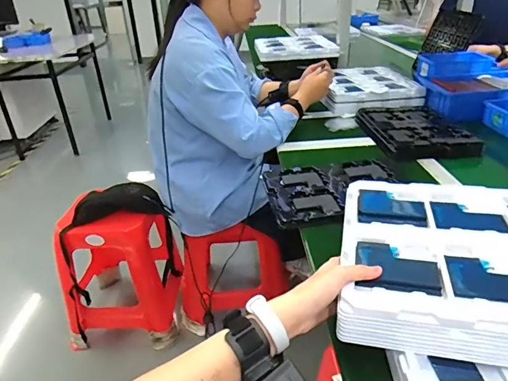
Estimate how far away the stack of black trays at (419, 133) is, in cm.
104.9
